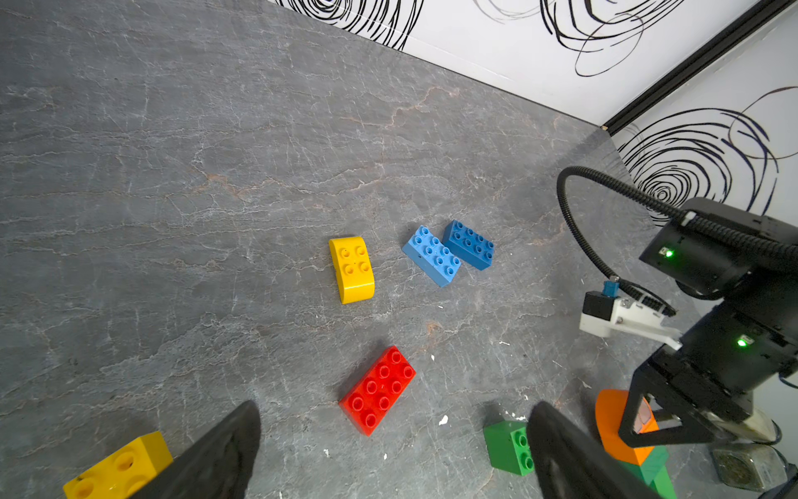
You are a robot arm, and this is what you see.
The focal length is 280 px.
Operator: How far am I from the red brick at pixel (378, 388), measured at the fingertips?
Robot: 152 millimeters
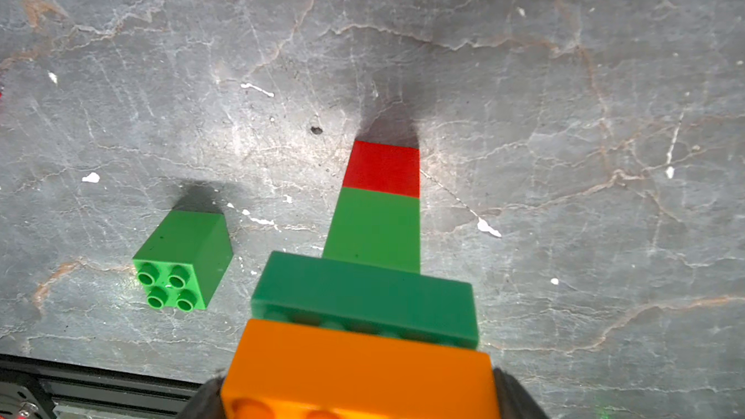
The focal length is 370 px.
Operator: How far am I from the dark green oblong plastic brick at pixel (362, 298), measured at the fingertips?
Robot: 23 millimeters
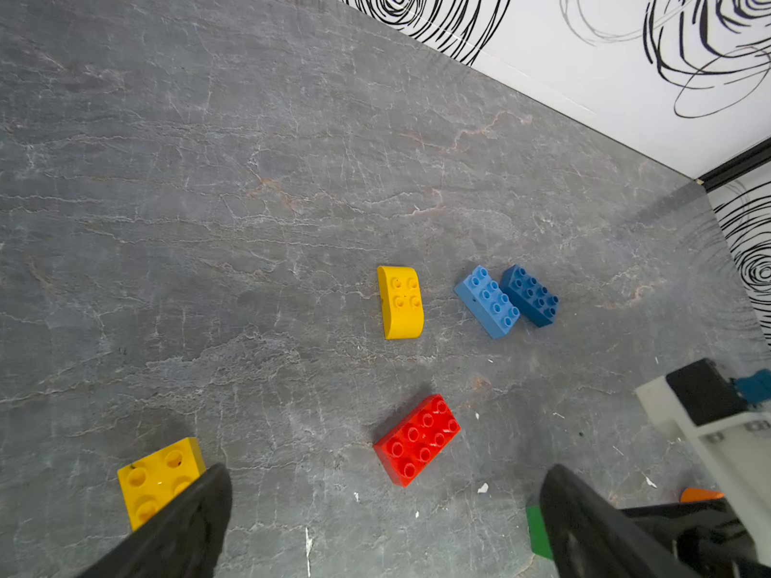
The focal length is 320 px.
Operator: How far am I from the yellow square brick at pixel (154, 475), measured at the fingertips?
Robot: 141 millimeters
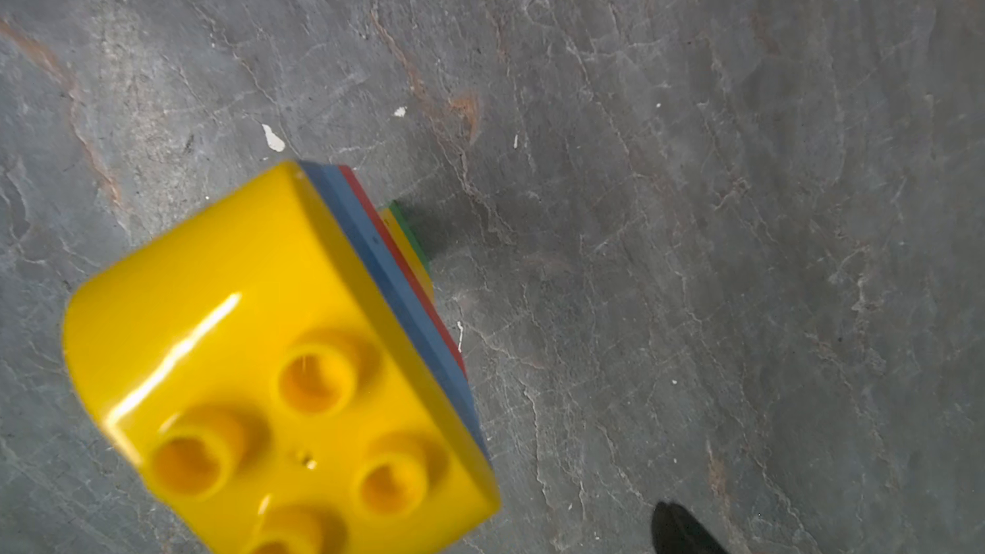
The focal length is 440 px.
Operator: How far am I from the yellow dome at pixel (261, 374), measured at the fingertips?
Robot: 64 millimeters
